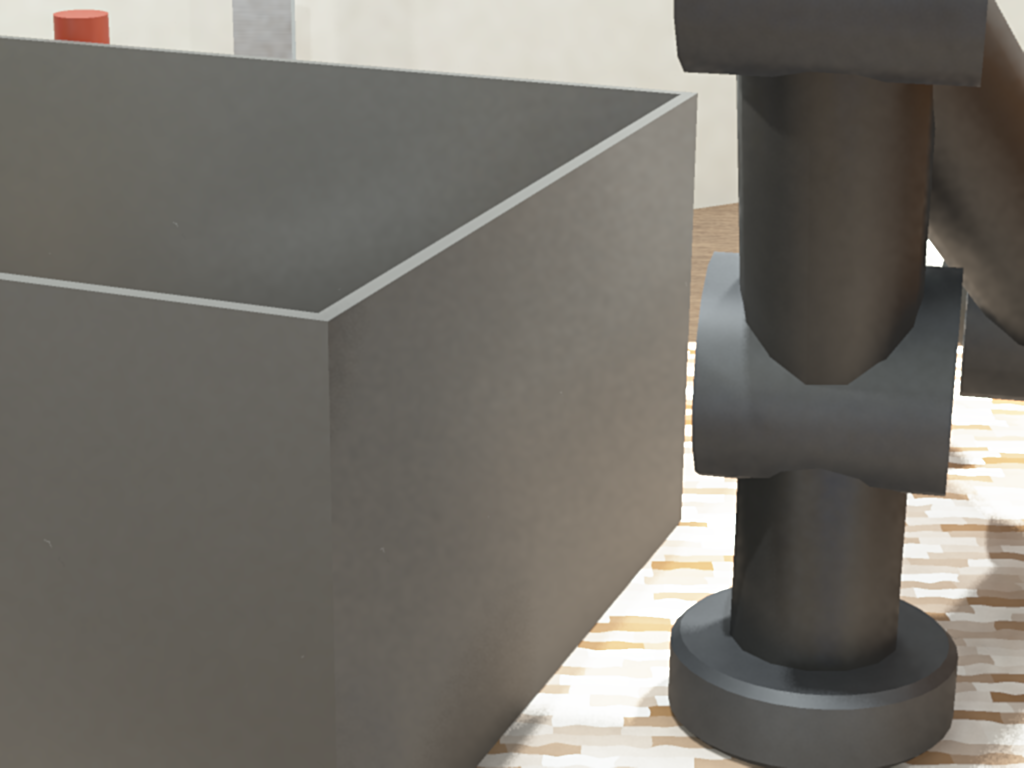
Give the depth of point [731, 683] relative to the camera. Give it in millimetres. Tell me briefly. The depth is 844 millimeters.
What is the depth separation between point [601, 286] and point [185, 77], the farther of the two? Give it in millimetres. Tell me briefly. That's about 193 millimeters.
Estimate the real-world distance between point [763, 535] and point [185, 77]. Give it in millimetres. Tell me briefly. Roughly 435 millimeters.
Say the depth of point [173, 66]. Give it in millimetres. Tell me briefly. Approximately 1108 millimeters.
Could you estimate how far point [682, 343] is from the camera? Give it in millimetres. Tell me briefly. Somewhere near 1045 millimeters.
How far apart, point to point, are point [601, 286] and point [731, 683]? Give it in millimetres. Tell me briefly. Around 182 millimeters.
